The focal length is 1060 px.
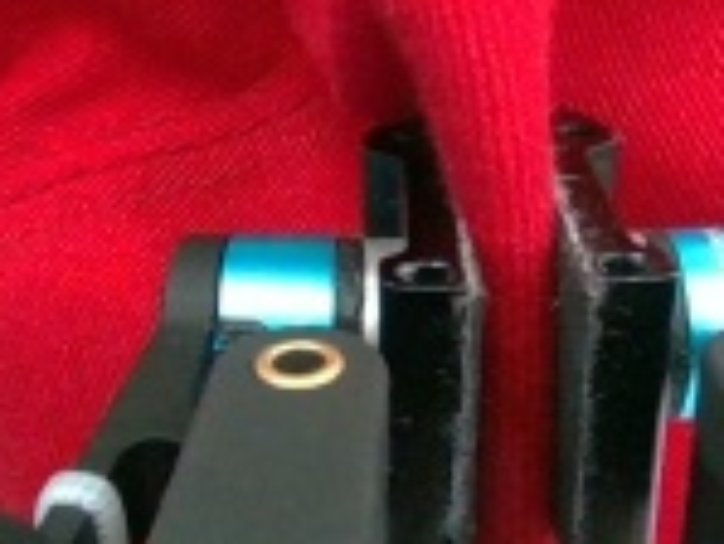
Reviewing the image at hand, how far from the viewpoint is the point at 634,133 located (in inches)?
4.24

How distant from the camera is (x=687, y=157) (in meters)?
0.104

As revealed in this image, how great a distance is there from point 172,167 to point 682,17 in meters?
0.056

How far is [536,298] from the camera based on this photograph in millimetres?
90

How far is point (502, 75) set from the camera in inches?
3.45

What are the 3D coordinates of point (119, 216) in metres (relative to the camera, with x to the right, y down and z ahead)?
(-0.026, -0.006, 0.112)

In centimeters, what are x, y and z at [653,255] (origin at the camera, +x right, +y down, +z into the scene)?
(2.3, -0.1, 8.2)

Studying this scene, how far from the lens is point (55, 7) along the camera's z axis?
0.380 ft

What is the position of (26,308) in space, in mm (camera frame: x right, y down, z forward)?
(-34, 4, 108)

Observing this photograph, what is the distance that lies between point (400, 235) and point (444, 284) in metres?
0.010

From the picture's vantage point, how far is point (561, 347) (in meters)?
0.090

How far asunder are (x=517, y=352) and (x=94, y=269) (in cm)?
4.5

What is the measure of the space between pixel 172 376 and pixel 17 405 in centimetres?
3.8

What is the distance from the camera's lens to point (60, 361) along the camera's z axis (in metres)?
0.106

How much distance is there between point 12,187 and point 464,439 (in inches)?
2.26

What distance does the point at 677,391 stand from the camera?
85 millimetres

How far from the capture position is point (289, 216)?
0.376ft
